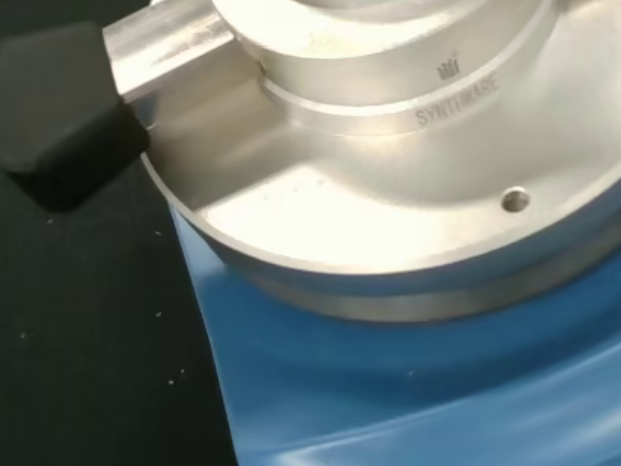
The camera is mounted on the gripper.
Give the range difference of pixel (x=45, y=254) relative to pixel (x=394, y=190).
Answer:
About 133 mm.
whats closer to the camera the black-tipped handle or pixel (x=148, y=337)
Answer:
The black-tipped handle.
